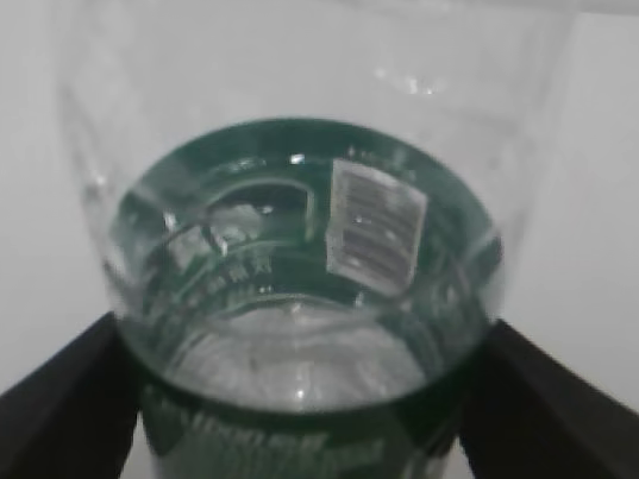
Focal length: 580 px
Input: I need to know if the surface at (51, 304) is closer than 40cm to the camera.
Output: yep
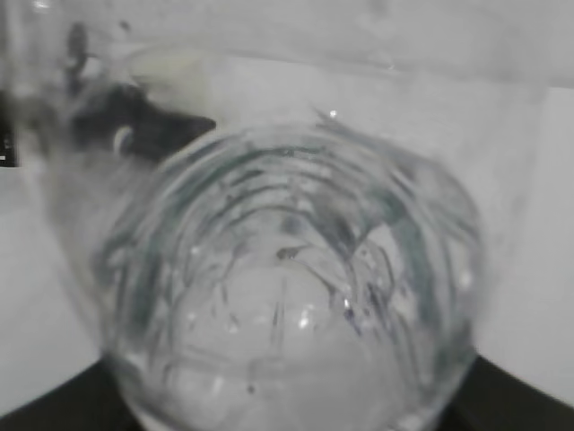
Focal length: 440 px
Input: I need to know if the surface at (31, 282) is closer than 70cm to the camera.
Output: yep
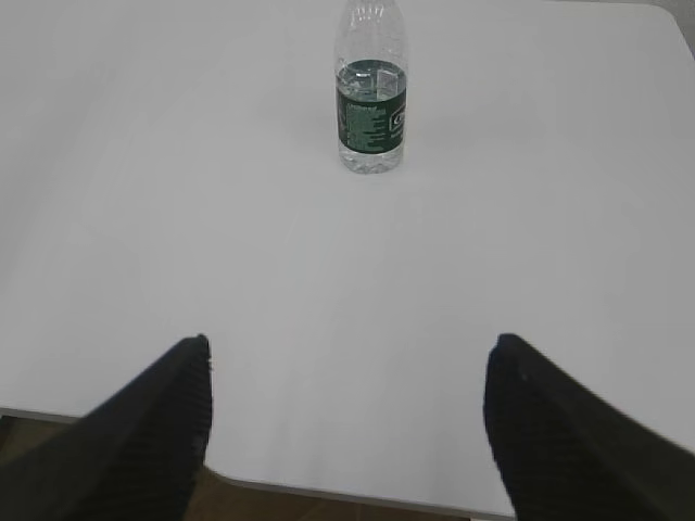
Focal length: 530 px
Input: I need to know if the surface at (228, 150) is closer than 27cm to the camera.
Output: nope
